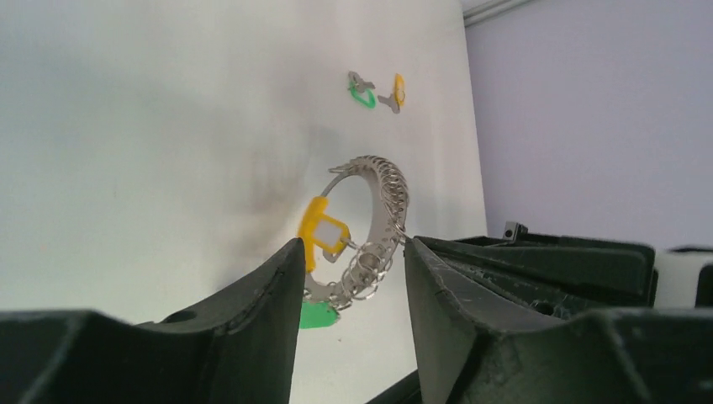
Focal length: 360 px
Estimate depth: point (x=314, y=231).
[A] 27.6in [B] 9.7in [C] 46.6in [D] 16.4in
[B] 9.7in

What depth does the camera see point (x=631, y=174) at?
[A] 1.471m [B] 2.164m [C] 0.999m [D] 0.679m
[D] 0.679m

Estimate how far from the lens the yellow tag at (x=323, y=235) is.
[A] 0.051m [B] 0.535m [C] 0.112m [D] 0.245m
[D] 0.245m

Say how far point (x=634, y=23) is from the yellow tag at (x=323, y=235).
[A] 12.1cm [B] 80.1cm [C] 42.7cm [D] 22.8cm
[B] 80.1cm

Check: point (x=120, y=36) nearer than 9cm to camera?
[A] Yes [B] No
[B] No

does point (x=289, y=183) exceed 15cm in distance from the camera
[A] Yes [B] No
[A] Yes

